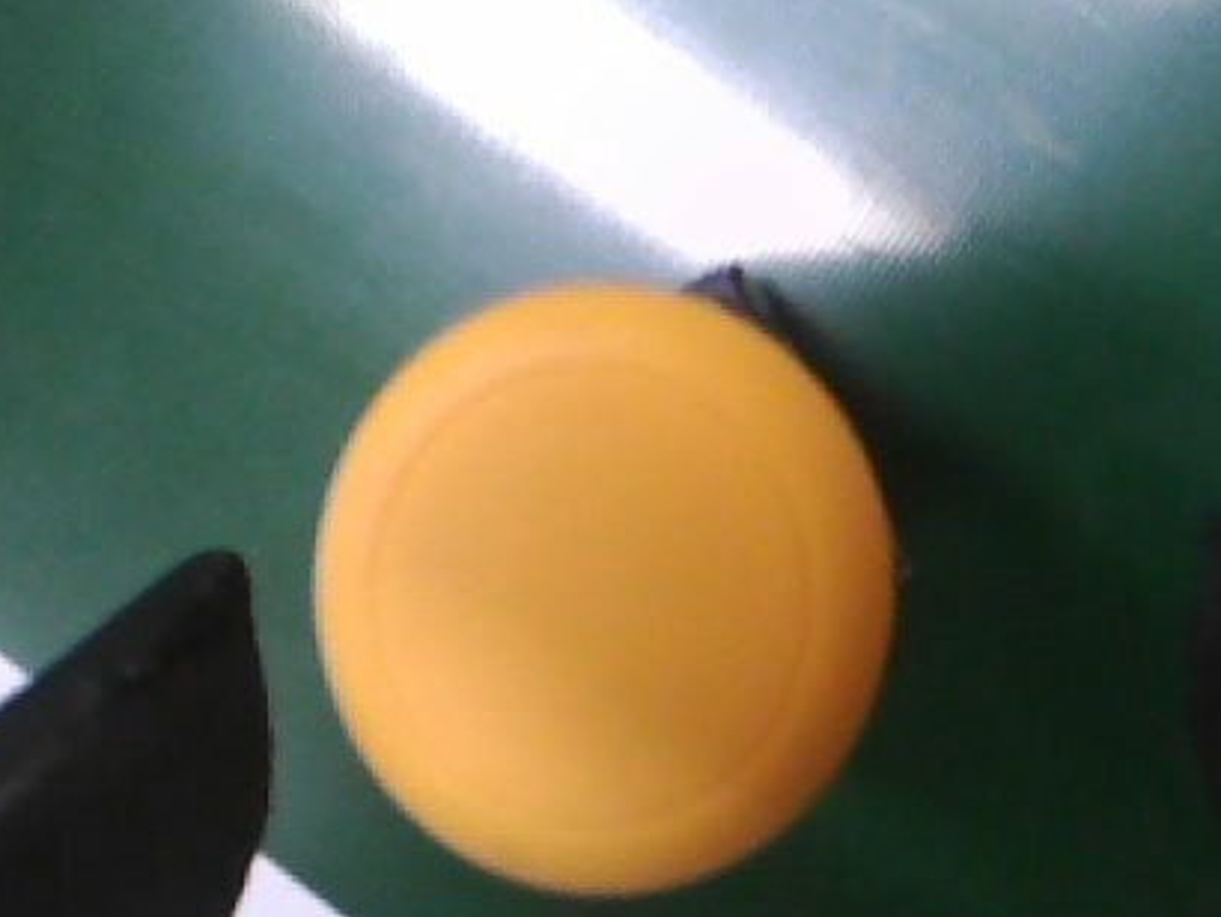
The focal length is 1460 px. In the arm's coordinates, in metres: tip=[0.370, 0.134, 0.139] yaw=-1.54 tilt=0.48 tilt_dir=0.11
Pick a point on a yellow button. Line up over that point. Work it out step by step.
Yellow button: at (609, 582)
Spot straight below the gripper: (749, 650)
Offset right in the picture ≈ -0.009 m
Offset up in the picture ≈ 0.007 m
Picture right, in the arm's axes = (cos(yaw), sin(yaw)) = (cos(-1.54), sin(-1.54)) = (0.031, -1.000)
Picture up, in the arm's axes = (-sin(yaw), cos(yaw)) = (1.000, 0.031)
Move = offset right · picture right + offset up · picture up = -0.009 · (0.031, -1.000) + 0.007 · (1.000, 0.031) = (0.007, 0.009) m
Goal = tip + move = (0.370, 0.134) + (0.007, 0.009) = (0.377, 0.143) m
Length of the move = √(0.007² + 0.009²) = 0.011 m
Lined up already (within 0.02 m)? 0.011 < 0.02, so yes
